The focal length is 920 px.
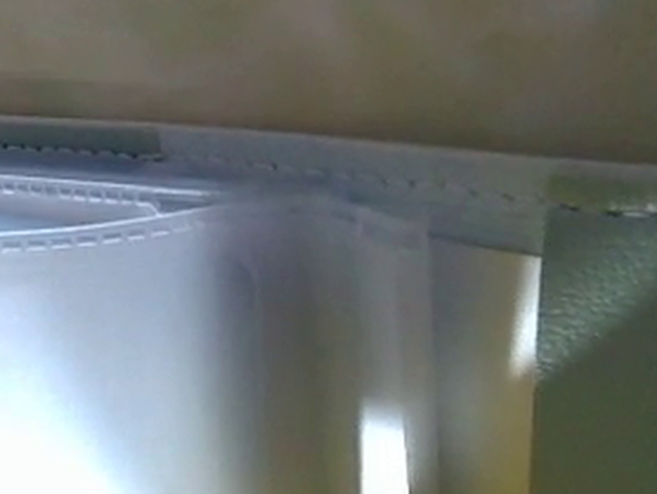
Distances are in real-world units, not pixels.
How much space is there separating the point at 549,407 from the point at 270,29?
42 mm

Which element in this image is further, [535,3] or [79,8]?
[79,8]

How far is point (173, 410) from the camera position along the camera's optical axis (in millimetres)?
95

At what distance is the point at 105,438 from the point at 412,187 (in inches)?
1.87

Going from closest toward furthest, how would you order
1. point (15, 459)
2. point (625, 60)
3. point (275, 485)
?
point (625, 60) < point (275, 485) < point (15, 459)

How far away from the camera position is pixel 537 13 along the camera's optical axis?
74 mm

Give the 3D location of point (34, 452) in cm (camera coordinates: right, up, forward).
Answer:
(-3.7, -2.6, 11.2)

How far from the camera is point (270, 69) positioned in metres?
0.089

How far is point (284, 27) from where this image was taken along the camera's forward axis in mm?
87

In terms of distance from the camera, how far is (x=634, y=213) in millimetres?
69

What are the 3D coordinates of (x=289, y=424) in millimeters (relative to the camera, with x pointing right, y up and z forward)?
(-4, -17, 90)

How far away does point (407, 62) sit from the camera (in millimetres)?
81

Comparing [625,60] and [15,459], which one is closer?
[625,60]

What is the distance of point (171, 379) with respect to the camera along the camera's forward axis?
9.3 centimetres

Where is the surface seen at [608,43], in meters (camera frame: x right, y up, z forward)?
(0.021, 0.015, 0.071)

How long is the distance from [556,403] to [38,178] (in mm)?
59

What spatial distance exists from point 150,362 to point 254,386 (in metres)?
0.013

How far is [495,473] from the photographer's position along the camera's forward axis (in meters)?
0.082

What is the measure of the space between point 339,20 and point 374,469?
0.041 m

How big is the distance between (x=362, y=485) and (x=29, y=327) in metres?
0.043

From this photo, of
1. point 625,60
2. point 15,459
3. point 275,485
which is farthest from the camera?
point 15,459

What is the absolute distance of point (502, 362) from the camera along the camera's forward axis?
0.078 meters
